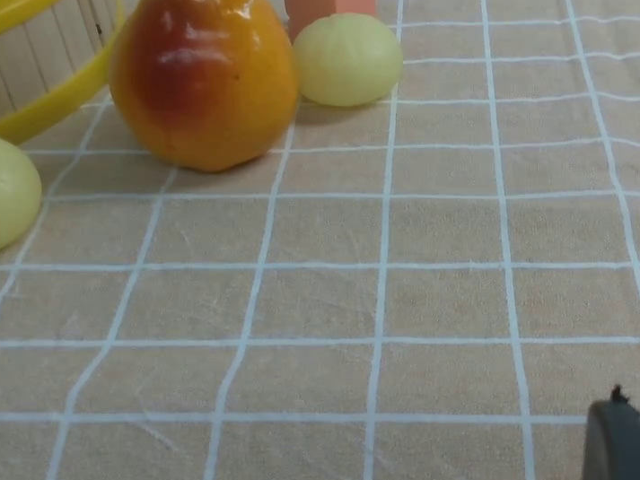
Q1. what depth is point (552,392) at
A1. ~25.5cm

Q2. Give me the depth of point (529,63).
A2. ~40.8cm

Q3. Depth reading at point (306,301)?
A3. ~29.7cm

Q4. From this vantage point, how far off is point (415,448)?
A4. ~24.5cm

